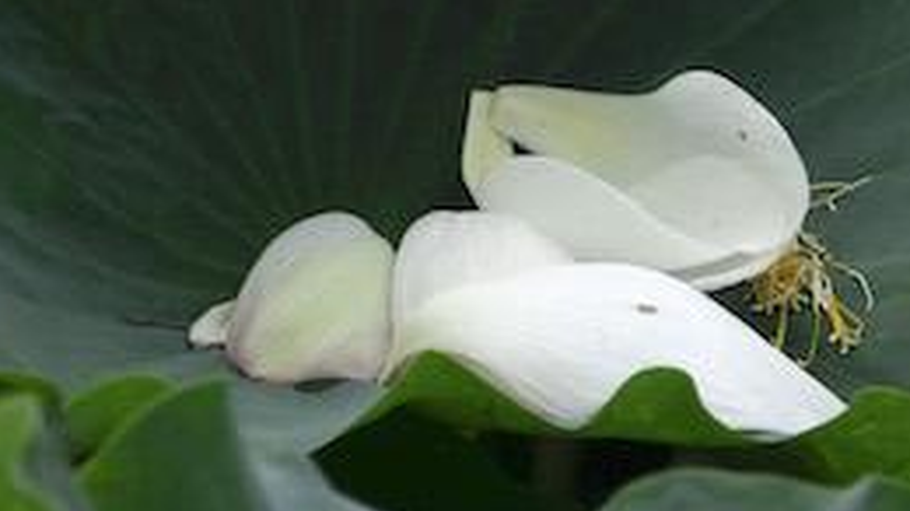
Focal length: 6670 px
What is the depth value of the white petal @ 614,344 in centimeters?
About 150 centimeters.
What distance separates point 502,40 from the camera in centimeters?
About 165 centimeters.
Depth reading at point 540,288 in centimeters?
About 152 centimeters.
Let me check the distance from the white petal @ 614,344 to point 502,40. I need it in centimeters.
About 17 centimeters.
What's the depth to point 845,250 in centimeters?
About 158 centimeters.
How far does point 313,194 lie from the point of view of this shot in centimeters?
About 163 centimeters.
Tell me how far it is between point 540,288 and point 313,194. I need it in centimeters.
About 13 centimeters.
